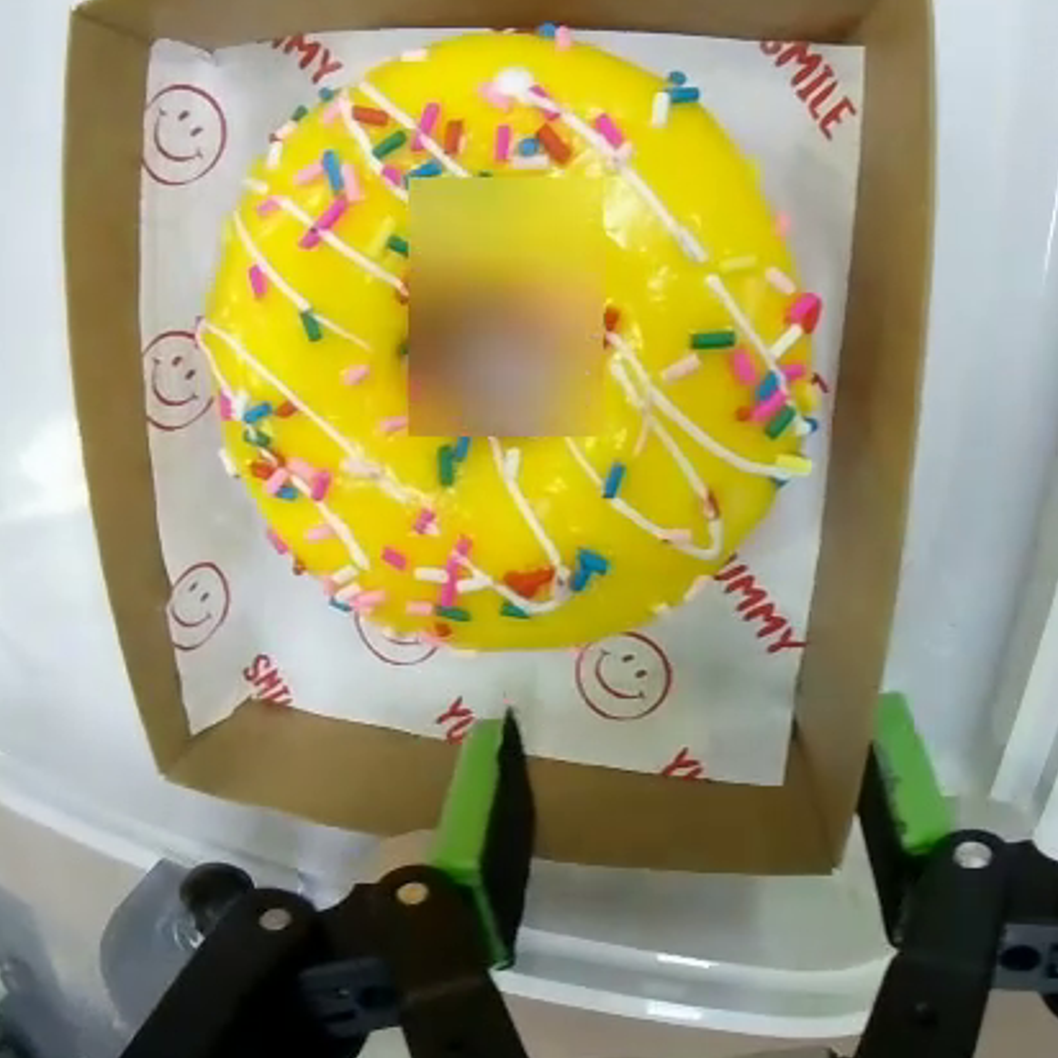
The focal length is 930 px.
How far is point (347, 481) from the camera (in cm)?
13.1
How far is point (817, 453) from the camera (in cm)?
14.7
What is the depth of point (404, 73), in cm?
11.7
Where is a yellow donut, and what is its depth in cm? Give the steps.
Position in the image: (509, 342)
Endpoints: (368, 73), (641, 620)
Size in the image = √((641 − 368)² + (620 − 73)²) = 611 px
Physical size ≈ 8.9 cm
Depth = focal length × physical size / size in the image = 930 × 8.9 / 611 = 13.5 cm
